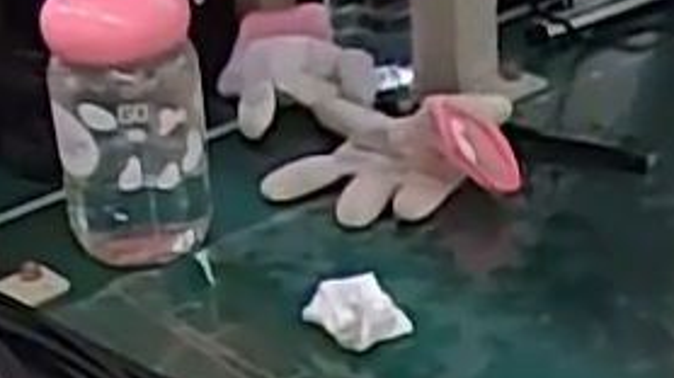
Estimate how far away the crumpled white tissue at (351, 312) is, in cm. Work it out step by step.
Edge pixels: (324, 280), (376, 345)
Actual size ≈ 3.5 cm
Apparent size = √((376 - 324)² + (345 - 280)²) = 83 px
Focal length ≈ 1420 px
Distance = focal length · actual size / apparent size = 1420 · 3.5 / 83 = 59.9 cm
